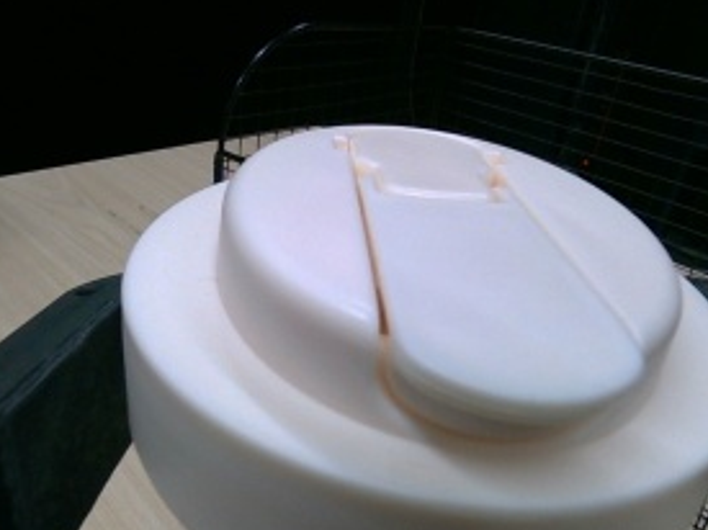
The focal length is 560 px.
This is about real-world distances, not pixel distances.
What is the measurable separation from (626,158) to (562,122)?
23.5 cm

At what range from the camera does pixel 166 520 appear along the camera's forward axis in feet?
0.74

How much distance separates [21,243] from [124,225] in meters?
0.07

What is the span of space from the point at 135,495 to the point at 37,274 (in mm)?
194

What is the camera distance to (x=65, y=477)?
0.07 meters

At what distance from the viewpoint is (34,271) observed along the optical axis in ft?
1.19

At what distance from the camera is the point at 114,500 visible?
0.758ft

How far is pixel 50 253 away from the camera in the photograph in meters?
0.39

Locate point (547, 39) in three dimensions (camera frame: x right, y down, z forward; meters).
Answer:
(0.536, -0.627, 1.537)

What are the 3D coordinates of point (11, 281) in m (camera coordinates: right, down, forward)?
(-0.216, 0.010, 0.350)

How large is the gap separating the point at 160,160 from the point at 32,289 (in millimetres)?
243

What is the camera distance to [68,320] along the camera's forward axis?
0.07 metres

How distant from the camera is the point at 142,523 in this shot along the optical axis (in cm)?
22.4

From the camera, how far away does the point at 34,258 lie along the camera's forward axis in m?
0.38

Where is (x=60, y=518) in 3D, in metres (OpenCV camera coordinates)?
(-0.036, 0.031, 0.068)

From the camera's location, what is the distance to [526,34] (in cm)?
156.7
